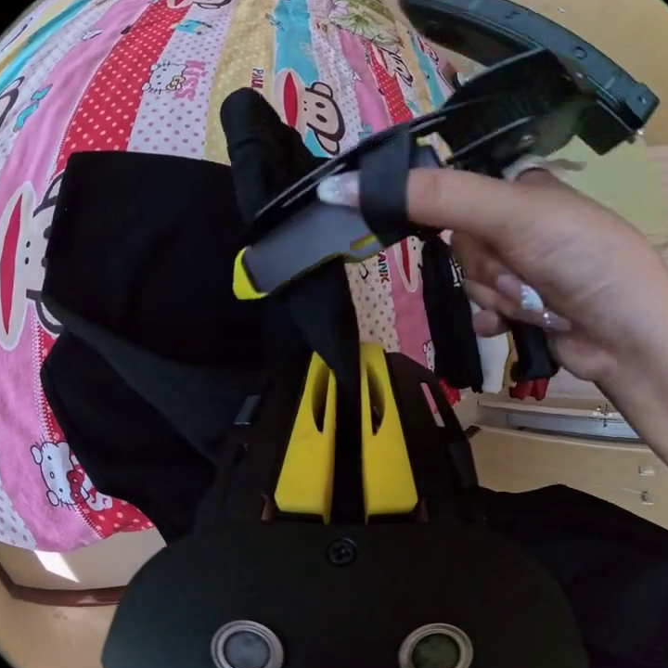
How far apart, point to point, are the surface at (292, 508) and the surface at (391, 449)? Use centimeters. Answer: 3.4 centimeters.
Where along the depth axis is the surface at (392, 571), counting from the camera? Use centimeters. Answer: 3.9 centimeters.
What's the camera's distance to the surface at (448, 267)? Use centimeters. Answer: 56.9 centimeters.
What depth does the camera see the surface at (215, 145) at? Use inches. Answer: 12.2 inches.
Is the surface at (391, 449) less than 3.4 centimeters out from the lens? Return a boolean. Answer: False
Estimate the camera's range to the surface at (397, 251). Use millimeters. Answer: 523 millimeters.
